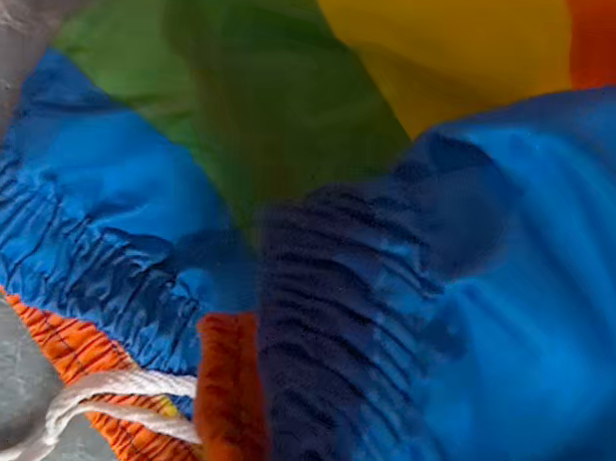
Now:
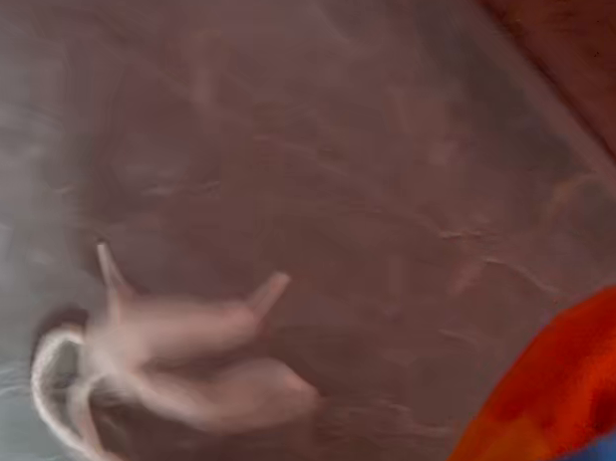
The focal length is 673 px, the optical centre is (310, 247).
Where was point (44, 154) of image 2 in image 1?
out of view
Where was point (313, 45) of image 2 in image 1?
out of view
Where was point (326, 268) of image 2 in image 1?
out of view
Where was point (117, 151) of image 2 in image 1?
out of view
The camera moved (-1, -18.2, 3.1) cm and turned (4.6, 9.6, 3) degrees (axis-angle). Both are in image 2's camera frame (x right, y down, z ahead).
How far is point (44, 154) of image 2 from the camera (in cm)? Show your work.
Same point in image 1: out of view, so can't triangulate
Depth by eye ≈ 18.6 cm
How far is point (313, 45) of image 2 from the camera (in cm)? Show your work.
Same point in image 1: out of view, so can't triangulate
Depth by eye ≈ 23.9 cm
